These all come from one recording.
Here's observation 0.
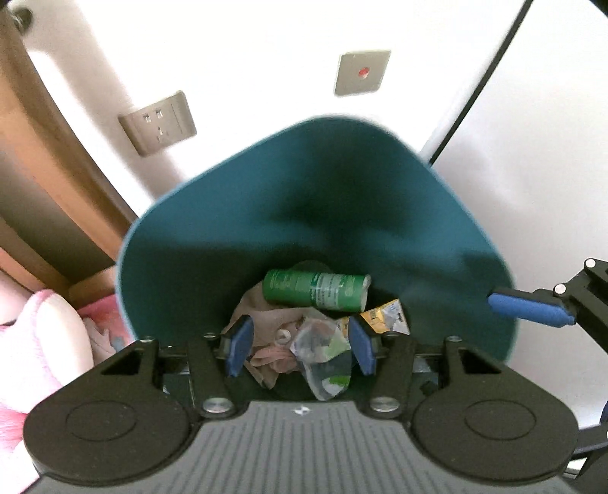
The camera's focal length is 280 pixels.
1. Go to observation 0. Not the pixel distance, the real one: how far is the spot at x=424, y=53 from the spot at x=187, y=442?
~0.473 m
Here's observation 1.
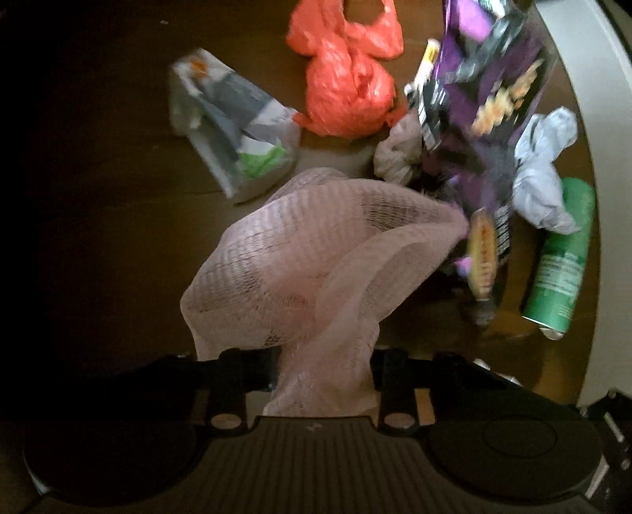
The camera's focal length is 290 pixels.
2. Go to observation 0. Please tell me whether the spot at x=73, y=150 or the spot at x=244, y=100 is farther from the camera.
The spot at x=244, y=100.
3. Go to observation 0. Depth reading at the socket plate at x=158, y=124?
Roughly 0.299 m from the viewpoint.
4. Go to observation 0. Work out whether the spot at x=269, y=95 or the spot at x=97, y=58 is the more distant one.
The spot at x=269, y=95 is more distant.
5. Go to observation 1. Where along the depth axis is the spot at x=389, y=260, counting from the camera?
Approximately 0.103 m.
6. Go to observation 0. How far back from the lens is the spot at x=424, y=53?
0.311 m.
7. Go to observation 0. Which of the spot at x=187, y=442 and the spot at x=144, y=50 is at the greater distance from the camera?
Farther: the spot at x=144, y=50
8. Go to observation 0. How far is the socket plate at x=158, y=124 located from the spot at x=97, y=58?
Approximately 0.127 m.
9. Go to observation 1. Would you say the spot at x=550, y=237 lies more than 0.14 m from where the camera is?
Yes
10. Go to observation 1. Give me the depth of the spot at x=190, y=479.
It's about 0.042 m away.
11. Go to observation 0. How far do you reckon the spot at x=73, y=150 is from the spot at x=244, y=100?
Just about 0.218 m.
